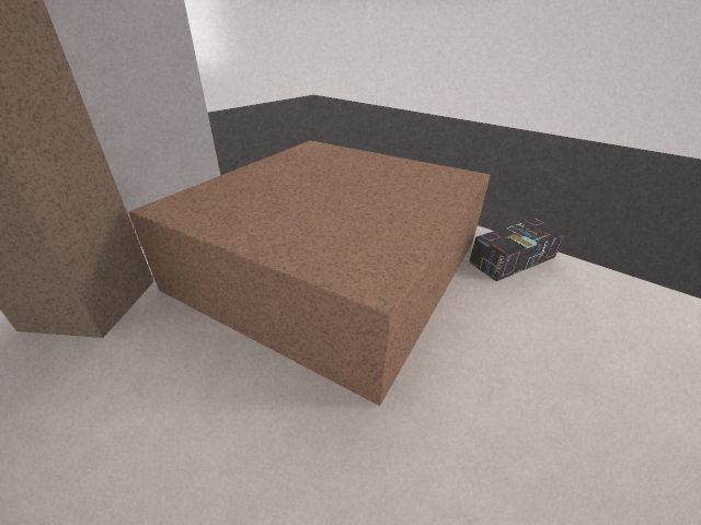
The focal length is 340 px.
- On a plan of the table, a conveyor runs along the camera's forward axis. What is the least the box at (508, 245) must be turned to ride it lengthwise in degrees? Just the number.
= 60
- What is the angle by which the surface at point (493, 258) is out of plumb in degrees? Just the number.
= 0
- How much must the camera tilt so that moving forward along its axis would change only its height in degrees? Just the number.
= 55
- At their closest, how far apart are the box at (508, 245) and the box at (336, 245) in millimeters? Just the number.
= 6
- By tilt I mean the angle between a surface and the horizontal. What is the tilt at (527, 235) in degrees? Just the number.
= 0
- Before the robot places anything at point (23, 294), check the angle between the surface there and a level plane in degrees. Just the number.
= 90
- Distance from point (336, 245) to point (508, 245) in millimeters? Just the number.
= 181
